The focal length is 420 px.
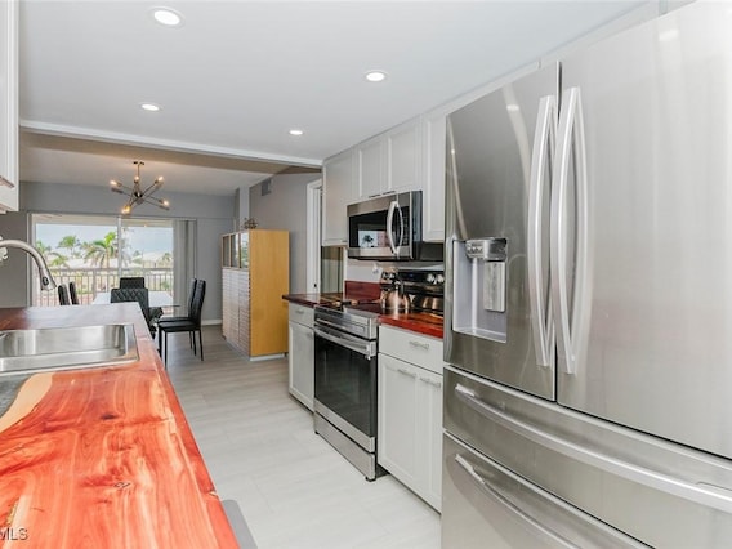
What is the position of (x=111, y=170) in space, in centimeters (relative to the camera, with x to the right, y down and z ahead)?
(-352, -143, 570)

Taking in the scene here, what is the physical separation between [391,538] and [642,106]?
6.60 ft

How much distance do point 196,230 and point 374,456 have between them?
6.57m

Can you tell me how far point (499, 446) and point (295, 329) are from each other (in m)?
2.41

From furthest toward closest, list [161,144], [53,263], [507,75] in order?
1. [53,263]
2. [161,144]
3. [507,75]

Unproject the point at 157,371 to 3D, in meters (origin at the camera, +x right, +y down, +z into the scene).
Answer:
(-0.68, 0.32, 1.34)

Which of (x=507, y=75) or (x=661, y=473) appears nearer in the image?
(x=661, y=473)

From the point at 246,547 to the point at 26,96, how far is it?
273 cm

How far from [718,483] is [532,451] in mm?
491

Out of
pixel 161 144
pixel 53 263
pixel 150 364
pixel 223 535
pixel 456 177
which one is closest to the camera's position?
pixel 223 535

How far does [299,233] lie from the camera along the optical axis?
5.45 m

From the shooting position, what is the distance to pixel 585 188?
120 centimetres

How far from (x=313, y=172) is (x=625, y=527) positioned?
455 cm

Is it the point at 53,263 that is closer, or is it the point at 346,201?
the point at 346,201

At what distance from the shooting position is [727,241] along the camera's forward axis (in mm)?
955

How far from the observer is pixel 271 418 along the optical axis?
3465mm

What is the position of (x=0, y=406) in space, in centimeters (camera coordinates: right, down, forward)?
(-92, 33, 102)

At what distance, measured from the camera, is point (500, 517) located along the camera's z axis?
4.90 ft

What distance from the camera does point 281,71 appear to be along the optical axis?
2.16 meters

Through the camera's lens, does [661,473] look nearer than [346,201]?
Yes

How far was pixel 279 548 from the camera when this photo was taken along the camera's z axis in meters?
1.93

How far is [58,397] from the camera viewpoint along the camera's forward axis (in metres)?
1.10

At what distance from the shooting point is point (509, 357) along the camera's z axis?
4.83ft
